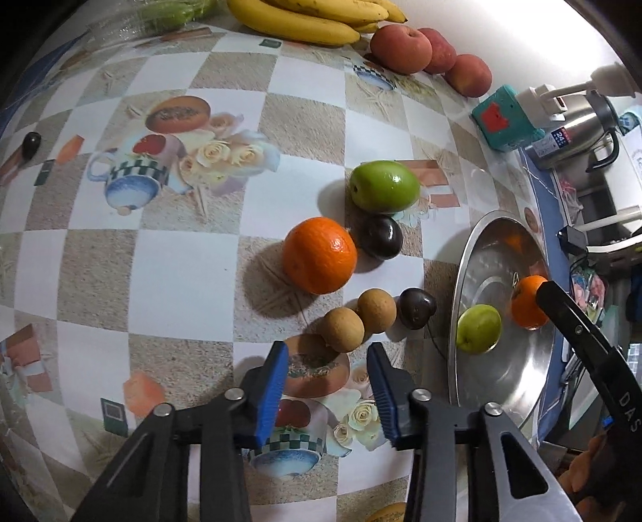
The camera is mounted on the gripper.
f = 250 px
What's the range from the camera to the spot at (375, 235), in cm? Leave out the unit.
14.6

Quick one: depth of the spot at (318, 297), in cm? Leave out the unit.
15.0

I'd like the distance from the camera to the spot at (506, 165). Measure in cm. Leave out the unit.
26.4

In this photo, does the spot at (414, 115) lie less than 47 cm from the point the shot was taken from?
Yes.

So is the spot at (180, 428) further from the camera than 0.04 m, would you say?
Yes.

